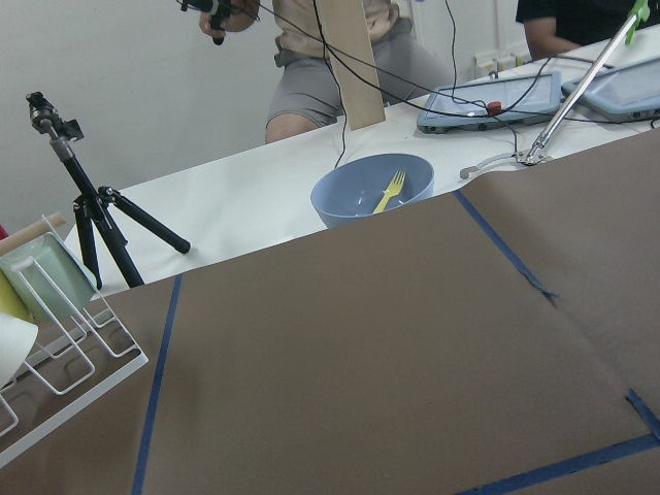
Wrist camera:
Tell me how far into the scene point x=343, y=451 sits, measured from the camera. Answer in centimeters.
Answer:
39 cm
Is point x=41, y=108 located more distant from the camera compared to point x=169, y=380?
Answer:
Yes
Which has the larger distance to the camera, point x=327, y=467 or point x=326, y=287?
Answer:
Point x=326, y=287
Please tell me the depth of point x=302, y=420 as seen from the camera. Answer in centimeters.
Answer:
42 cm
